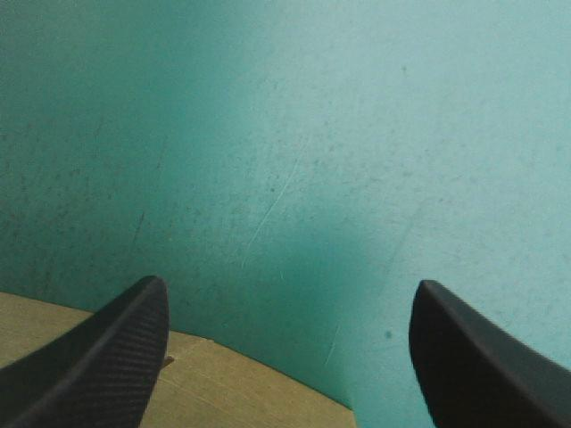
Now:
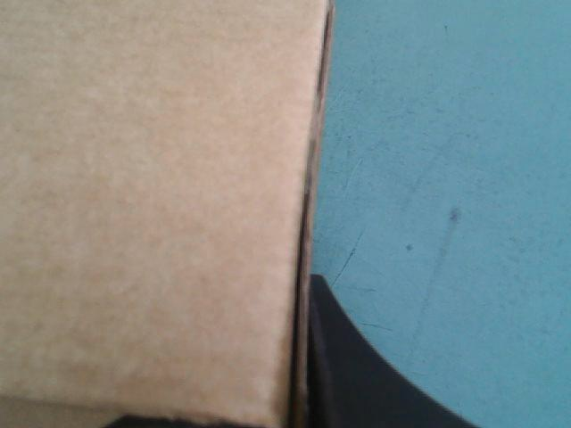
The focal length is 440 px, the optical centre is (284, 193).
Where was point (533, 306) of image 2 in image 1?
hidden
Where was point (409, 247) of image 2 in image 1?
[388, 334]
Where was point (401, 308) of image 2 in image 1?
[388, 397]
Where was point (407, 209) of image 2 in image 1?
[383, 292]
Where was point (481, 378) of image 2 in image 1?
out of view
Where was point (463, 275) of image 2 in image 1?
hidden
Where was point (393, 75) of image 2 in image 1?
[351, 139]
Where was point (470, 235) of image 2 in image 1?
hidden
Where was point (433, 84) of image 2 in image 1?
[396, 143]
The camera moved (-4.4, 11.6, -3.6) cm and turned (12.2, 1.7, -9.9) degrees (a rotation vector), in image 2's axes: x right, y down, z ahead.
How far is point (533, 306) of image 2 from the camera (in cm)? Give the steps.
Match in image 1: hidden, so can't triangulate
Estimated depth ≈ 27.3 cm
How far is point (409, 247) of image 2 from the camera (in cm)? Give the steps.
Match in image 1: (388, 334)
Lens distortion: small
Corrected for the turn = (388, 334) rotated by (-12.2, -1.7, 9.9) degrees = (347, 462)
Shift in y = 462 - 247 = 215 px
Pixels from centre = 462 - 193 = 269 px
Depth = (focal length * move down - pixels from centre * move ahead) / shift = (440 * 11.6 - 269 * (-3.6)) / 215 = (5104 - (-968.4)) / 215 = 6072.4 / 215 = 28.2 cm
